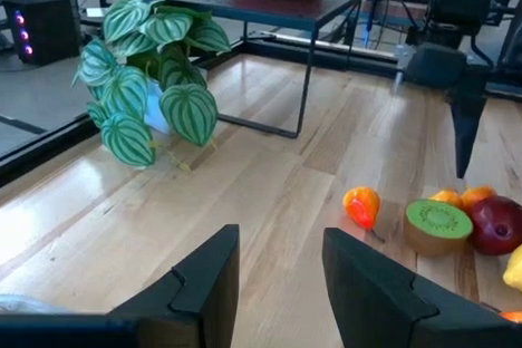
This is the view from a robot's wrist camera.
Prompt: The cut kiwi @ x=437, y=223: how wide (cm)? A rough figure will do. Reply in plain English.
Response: I'd put it at 5 cm.

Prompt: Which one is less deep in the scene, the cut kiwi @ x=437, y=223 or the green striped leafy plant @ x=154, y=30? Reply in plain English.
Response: The cut kiwi is closer.

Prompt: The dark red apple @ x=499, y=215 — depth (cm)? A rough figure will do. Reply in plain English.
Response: The dark red apple @ x=499, y=215 sits about 28 cm away.

